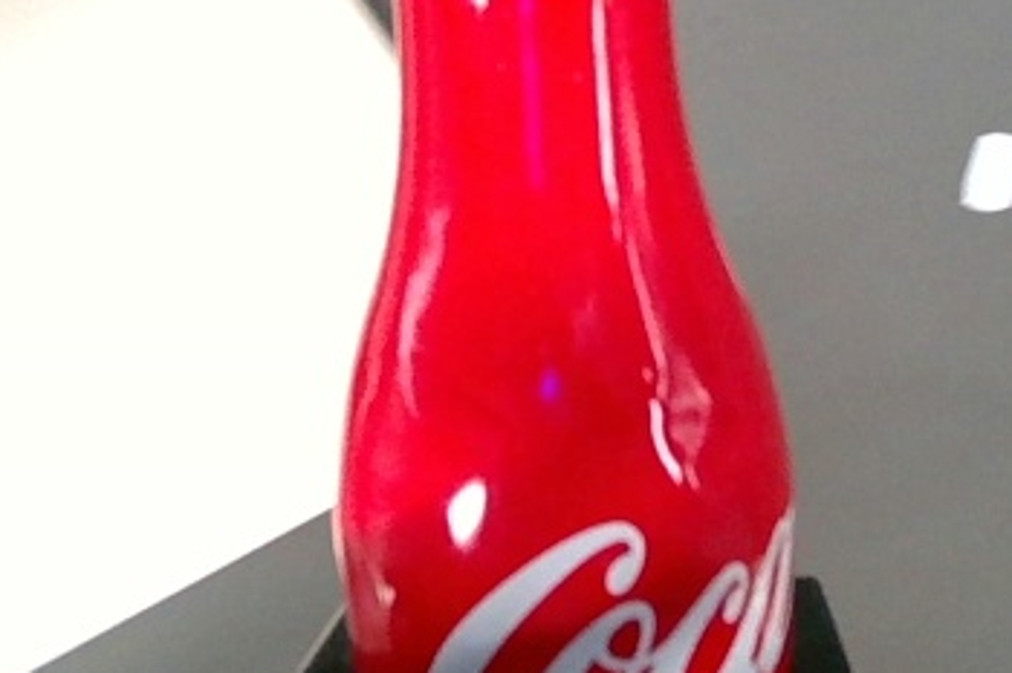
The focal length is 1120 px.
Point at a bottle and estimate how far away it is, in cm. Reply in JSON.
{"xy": [565, 506], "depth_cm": 9.9}
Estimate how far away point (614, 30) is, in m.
0.098
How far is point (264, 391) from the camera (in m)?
0.487
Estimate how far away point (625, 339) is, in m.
0.099
